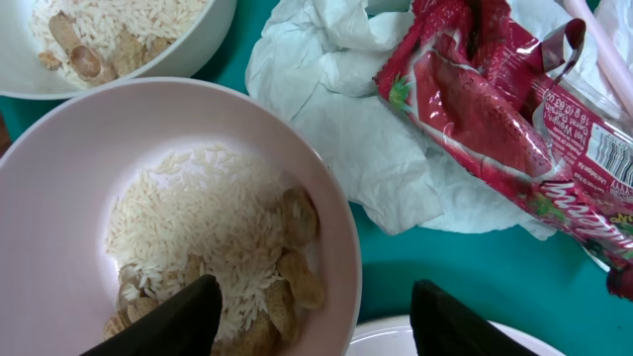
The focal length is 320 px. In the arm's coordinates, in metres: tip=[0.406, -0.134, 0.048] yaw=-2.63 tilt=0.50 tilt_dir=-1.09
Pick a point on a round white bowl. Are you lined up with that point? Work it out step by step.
Round white bowl: pixel (71, 162)
Spot straight below the gripper: (314, 266)
Gap right in the image ~ -0.082 m
Gap up in the image ~ 0.039 m
Image right, in the arm's axes = (cos(yaw), sin(yaw)) = (cos(-2.63), sin(-2.63)) = (-0.872, -0.490)
Image up, in the arm's axes = (-sin(yaw), cos(yaw)) = (0.490, -0.872)
Move = gap right * image right + gap up * image up = -0.082 * (-0.872, -0.490) + 0.039 * (0.490, -0.872) = (0.091, 0.006) m
New position = tip + move = (0.406, -0.134) + (0.091, 0.006) = (0.497, -0.128) m
Distance to move = sqrt(0.091**2 + 0.006**2) = 0.091 m
Lined up (within 0.02 m)? 0.091 >= 0.02, so no
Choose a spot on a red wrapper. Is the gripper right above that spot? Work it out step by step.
Red wrapper: pixel (548, 151)
Spot straight below the gripper: (314, 266)
Gap right in the image ~ 0.070 m
Gap up in the image ~ 0.042 m
Image right, in the arm's axes = (cos(yaw), sin(yaw)) = (cos(-2.63), sin(-2.63)) = (-0.872, -0.490)
Image up, in the arm's axes = (-sin(yaw), cos(yaw)) = (0.490, -0.872)
Move = gap right * image right + gap up * image up = 0.070 * (-0.872, -0.490) + 0.042 * (0.490, -0.872) = (-0.040, -0.071) m
New position = tip + move = (0.406, -0.134) + (-0.040, -0.071) = (0.366, -0.205) m
Distance to move = sqrt((-0.040)**2 + (-0.071)**2) = 0.081 m
Lined up (within 0.02 m)? 0.081 >= 0.02, so no
